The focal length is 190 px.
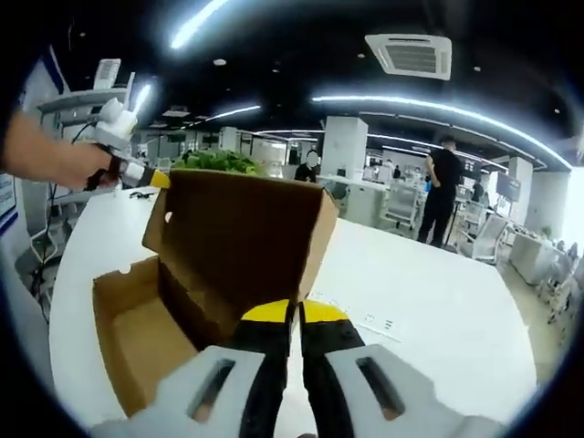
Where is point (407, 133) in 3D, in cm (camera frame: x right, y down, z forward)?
(353.2, -253.8, 479.2)

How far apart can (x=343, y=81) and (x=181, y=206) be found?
3714 millimetres

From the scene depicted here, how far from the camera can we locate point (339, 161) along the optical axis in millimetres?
5308

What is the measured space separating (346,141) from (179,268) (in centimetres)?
562.6

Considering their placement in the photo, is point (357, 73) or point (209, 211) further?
point (357, 73)

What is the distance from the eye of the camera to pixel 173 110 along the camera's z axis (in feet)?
13.686

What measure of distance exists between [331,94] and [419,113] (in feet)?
7.345

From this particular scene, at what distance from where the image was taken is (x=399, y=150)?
16.659ft

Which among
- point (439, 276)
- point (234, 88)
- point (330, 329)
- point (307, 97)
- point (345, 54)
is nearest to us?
point (330, 329)

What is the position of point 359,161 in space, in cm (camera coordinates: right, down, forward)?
(196.9, -161.2, 526.9)

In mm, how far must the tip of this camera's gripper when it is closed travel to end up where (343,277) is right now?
376

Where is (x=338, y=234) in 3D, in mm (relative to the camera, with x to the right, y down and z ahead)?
(184, 74, 770)

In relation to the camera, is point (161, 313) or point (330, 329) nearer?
point (330, 329)

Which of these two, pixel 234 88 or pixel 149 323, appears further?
pixel 234 88

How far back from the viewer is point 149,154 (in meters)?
4.766

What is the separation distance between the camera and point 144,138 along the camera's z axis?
4.516 m

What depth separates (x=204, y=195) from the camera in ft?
0.766

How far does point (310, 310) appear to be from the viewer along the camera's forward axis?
9.8 cm

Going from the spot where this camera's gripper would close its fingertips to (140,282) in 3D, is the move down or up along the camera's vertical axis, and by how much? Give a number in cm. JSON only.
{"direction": "down", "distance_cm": 6.8}

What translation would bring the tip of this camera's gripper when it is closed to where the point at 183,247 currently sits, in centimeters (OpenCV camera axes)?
(-17.4, -0.8, 12.4)

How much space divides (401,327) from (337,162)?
5472 mm

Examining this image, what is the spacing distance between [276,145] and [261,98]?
1.630 meters

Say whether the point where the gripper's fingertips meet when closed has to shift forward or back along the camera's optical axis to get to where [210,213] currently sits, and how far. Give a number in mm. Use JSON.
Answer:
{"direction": "forward", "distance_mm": 98}

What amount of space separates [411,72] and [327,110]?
340.9cm

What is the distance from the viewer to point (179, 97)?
3.468 metres

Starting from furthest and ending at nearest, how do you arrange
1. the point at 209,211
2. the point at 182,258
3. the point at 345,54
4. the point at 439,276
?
the point at 345,54
the point at 439,276
the point at 182,258
the point at 209,211

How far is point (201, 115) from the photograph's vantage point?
4826mm
